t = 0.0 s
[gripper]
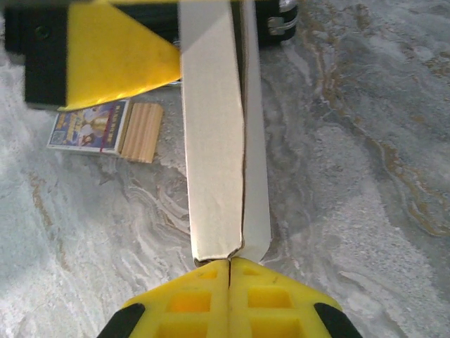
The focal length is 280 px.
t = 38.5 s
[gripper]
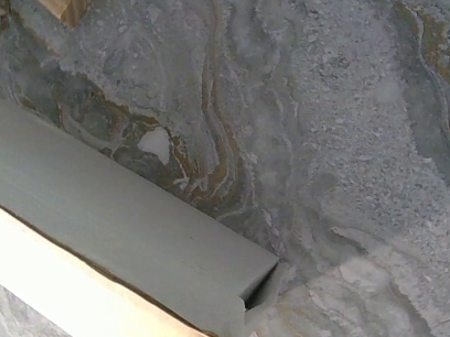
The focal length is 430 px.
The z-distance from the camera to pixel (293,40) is 23.4 cm.
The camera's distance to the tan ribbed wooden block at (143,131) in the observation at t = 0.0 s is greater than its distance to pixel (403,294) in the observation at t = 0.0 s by 6.9 cm.
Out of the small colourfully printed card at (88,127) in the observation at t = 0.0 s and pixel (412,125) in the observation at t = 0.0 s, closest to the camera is pixel (412,125) in the observation at t = 0.0 s.
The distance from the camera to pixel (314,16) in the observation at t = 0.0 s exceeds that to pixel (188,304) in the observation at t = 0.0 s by 21.0 cm.
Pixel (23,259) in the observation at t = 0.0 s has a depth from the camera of 28.4 cm.
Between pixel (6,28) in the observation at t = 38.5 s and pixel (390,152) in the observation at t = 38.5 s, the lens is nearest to pixel (390,152) in the observation at t = 38.5 s.
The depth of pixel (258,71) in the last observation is 23.8 cm.
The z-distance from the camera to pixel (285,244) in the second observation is 22.9 cm.
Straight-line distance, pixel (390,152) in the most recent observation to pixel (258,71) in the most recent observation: 8.1 cm.
